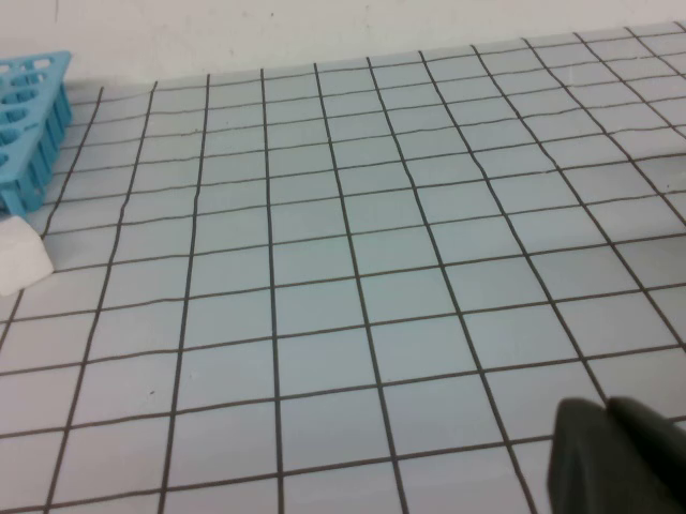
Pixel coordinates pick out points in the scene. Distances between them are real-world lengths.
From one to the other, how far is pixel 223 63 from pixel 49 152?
0.596 feet

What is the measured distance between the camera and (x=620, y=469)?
0.286 feet

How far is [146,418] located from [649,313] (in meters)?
0.251

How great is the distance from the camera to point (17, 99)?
45.9cm

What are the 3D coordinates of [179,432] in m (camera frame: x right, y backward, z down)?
(-0.069, -0.288, 0.074)

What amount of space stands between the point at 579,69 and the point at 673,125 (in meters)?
0.107

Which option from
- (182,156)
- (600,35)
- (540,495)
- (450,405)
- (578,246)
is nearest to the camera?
(540,495)

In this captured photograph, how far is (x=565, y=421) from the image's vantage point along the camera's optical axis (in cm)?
10.7

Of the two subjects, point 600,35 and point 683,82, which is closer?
point 683,82

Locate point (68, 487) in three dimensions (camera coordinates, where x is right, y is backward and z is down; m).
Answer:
(-0.110, -0.270, 0.092)

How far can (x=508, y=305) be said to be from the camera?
339mm

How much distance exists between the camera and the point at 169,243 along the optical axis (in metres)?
0.392

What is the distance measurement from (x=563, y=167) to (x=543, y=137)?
4.1 centimetres

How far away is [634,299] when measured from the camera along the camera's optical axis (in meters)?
0.338

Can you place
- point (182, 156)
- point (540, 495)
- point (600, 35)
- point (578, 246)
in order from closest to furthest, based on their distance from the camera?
1. point (540, 495)
2. point (578, 246)
3. point (182, 156)
4. point (600, 35)

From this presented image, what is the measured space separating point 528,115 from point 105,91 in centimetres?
35.3

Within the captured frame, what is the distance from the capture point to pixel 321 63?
0.582 meters

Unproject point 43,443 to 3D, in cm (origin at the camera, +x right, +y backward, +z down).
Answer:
(-12.8, -28.7, 7.8)

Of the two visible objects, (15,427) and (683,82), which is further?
(683,82)

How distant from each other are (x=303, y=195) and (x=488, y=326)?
15.8cm

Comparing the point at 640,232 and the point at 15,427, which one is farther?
the point at 640,232

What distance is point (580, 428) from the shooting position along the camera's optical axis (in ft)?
0.327

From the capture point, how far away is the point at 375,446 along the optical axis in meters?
0.278
